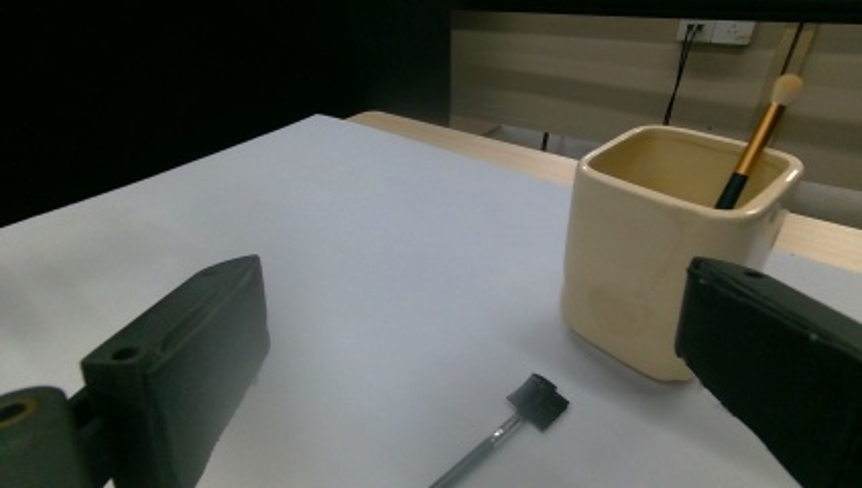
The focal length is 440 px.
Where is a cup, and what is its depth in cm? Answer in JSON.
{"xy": [645, 218], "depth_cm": 19.5}
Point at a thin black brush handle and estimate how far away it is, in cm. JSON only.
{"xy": [482, 450], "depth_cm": 21.5}
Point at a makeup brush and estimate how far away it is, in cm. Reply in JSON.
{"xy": [787, 84], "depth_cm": 20.5}
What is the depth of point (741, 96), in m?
1.220
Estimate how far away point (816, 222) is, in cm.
38.5
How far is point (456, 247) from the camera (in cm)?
35.9
